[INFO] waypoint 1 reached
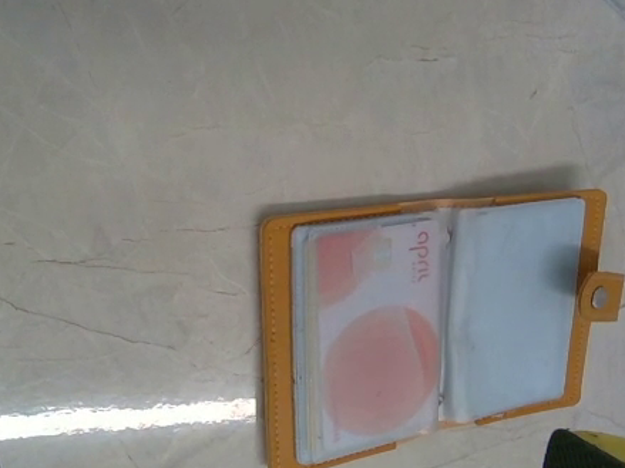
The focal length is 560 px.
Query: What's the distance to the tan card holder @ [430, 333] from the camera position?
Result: 22.9 cm
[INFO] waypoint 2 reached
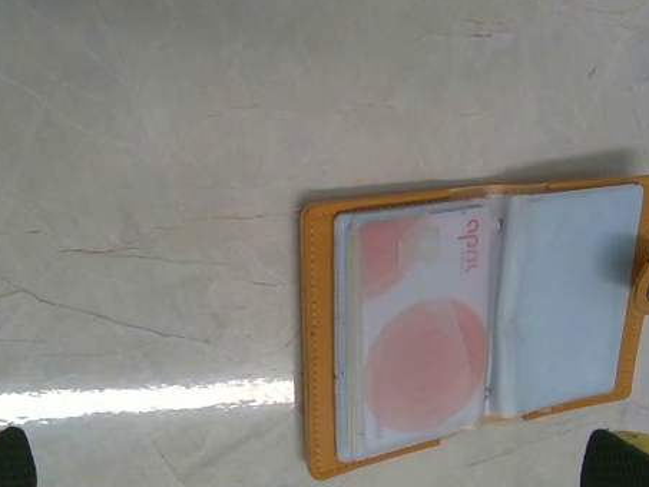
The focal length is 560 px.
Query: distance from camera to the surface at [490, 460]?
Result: 25.4 cm
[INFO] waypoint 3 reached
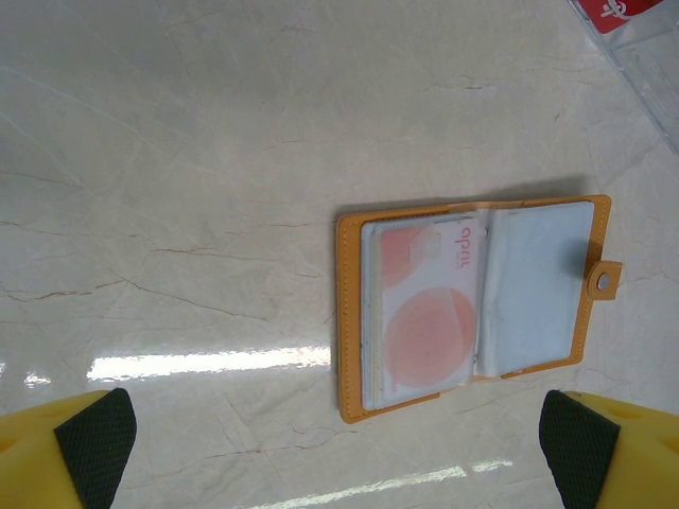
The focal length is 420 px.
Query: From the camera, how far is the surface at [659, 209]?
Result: 26.9 cm
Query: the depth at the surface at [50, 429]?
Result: 7.0 cm
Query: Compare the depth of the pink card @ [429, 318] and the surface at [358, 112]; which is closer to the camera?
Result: The surface at [358, 112]
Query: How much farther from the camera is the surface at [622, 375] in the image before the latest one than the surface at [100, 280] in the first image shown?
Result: 8.1 cm
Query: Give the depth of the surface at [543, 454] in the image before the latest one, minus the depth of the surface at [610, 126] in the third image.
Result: 3.6 cm
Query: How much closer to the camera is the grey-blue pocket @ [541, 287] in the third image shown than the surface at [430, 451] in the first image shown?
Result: 3.4 cm
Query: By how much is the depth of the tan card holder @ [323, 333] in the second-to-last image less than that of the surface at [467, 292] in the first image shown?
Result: 3.7 cm
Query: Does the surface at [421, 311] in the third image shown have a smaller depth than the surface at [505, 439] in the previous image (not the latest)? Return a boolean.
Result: True
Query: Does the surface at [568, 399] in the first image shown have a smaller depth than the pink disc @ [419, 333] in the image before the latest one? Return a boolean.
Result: False
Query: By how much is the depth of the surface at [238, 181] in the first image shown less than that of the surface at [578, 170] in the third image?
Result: 4.1 cm
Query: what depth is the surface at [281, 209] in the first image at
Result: 20.1 cm
